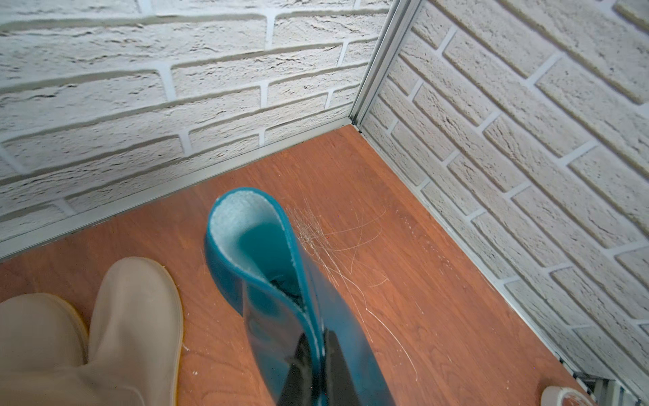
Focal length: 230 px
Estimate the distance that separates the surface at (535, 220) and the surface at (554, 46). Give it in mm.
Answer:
250 mm
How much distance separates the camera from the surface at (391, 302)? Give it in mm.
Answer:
379 mm
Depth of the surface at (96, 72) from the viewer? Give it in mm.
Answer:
233 mm
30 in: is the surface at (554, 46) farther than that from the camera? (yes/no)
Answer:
No
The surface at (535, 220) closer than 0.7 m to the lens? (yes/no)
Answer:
Yes
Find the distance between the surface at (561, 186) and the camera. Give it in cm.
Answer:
35.6 cm
